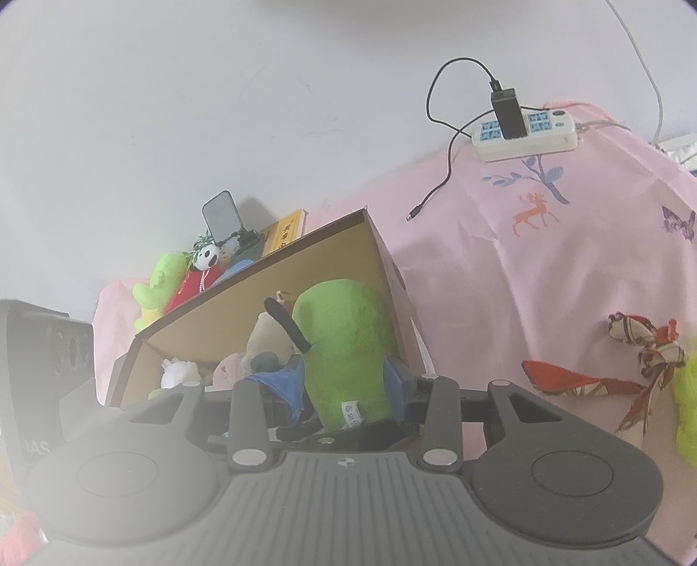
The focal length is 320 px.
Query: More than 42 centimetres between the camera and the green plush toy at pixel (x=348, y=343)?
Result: no
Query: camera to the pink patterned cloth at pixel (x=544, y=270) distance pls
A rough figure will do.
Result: 26 centimetres
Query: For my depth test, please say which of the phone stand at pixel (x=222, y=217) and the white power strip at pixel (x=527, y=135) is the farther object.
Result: the phone stand
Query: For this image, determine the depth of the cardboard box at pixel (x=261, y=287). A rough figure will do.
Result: 30 centimetres
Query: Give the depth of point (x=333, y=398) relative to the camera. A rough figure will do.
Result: 16 centimetres
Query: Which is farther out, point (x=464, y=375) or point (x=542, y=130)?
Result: point (x=542, y=130)
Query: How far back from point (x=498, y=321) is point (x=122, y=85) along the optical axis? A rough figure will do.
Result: 14 centimetres
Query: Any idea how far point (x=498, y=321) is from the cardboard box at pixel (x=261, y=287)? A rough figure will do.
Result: 22 centimetres
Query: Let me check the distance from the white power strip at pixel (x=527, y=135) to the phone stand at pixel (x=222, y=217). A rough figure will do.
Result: 50 centimetres
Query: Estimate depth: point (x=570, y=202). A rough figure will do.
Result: 29 centimetres
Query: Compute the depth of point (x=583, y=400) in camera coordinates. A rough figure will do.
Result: 17 centimetres
